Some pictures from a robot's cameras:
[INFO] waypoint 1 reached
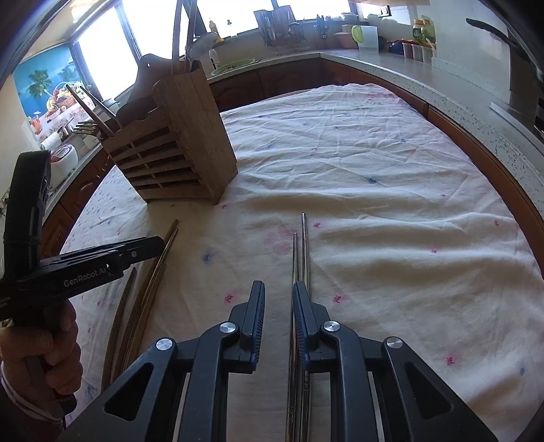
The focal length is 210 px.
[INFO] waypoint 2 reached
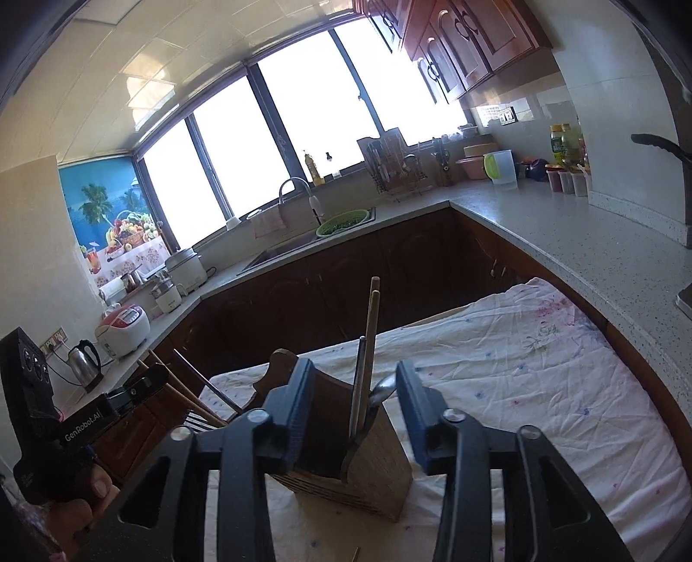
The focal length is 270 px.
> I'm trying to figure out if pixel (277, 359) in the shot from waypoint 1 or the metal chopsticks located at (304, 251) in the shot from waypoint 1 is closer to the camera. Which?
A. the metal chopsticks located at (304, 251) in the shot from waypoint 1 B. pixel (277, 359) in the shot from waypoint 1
B
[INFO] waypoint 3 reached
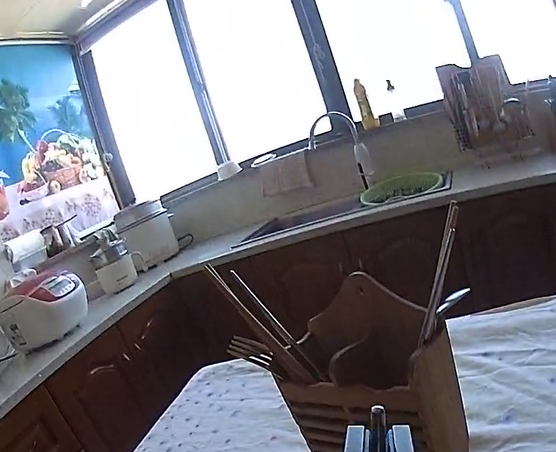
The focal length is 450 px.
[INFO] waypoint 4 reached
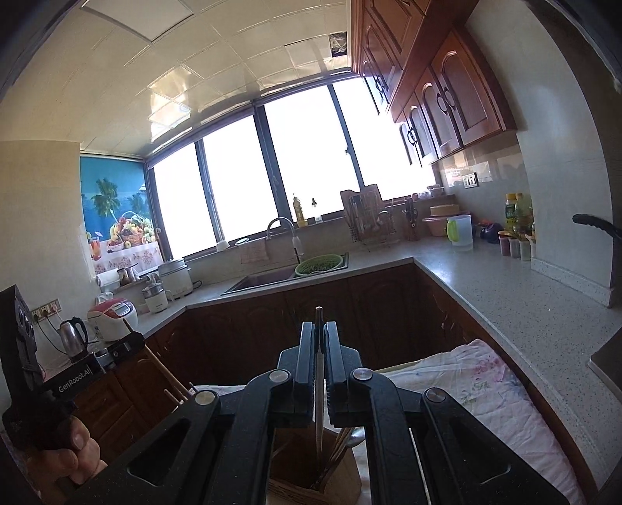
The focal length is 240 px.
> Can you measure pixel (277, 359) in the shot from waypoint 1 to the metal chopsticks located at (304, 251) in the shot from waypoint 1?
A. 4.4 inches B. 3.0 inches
B
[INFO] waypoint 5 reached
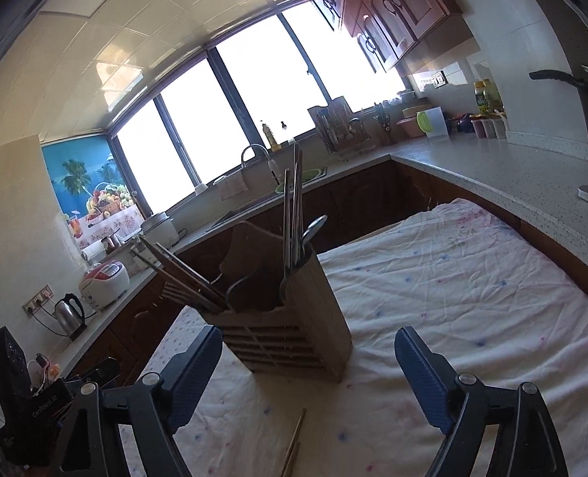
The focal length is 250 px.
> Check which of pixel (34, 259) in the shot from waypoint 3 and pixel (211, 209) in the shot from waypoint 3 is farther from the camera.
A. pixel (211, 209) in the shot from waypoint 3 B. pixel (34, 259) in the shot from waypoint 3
A
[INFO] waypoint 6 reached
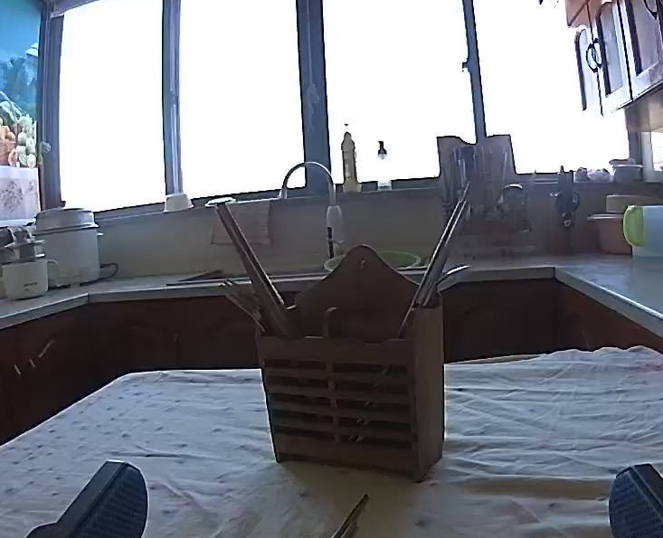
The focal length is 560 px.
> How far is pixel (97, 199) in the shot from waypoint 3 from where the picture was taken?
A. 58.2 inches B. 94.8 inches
B
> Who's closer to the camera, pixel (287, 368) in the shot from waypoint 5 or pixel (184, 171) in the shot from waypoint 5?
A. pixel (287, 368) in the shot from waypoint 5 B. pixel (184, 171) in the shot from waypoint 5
A
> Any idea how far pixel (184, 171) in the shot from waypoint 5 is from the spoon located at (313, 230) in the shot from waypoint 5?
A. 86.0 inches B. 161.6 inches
A
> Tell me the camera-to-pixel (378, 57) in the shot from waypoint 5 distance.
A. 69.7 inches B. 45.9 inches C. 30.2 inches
B
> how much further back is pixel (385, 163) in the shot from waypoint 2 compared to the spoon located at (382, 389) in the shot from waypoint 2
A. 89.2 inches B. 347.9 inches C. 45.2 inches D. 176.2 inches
C
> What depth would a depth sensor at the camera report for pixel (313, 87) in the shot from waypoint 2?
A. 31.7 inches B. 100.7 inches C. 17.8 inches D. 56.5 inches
D
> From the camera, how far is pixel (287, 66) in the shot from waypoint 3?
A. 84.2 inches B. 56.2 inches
A
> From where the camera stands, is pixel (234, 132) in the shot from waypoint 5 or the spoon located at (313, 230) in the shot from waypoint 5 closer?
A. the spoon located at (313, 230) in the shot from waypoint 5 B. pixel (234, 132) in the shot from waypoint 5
A
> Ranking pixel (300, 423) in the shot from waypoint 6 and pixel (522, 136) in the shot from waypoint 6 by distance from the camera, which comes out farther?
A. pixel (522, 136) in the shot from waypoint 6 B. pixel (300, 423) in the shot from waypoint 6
A
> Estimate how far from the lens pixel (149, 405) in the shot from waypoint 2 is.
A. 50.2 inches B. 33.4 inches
B
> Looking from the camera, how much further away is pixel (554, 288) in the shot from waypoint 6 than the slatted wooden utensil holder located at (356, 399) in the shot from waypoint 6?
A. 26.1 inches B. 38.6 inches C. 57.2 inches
B
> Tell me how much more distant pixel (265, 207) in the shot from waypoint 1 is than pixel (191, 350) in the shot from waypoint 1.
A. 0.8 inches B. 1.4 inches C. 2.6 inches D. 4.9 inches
D
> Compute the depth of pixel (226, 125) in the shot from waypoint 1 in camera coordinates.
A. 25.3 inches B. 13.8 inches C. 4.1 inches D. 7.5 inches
B
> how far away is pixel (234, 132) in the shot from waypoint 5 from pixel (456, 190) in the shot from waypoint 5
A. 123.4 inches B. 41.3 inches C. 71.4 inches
C
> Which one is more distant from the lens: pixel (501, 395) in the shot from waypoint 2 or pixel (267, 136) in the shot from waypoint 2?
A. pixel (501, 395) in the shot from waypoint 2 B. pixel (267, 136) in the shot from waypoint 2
B
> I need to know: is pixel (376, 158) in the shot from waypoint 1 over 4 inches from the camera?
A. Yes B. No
A
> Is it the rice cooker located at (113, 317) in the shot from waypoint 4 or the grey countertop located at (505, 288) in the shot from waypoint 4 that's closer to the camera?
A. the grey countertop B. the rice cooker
A
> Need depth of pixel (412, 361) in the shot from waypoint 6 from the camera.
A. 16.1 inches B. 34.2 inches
A
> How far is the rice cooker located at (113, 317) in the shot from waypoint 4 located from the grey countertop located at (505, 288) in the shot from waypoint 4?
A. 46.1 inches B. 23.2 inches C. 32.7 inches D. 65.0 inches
D
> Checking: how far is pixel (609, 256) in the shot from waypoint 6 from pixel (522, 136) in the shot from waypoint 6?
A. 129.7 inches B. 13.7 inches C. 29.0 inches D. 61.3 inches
C
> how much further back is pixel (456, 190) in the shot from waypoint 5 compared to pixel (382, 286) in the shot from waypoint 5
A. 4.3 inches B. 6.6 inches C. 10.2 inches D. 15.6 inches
B
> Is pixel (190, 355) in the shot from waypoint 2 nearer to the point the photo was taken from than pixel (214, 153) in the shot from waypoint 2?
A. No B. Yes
B
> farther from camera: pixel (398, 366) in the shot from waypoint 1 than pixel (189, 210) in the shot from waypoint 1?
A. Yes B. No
B
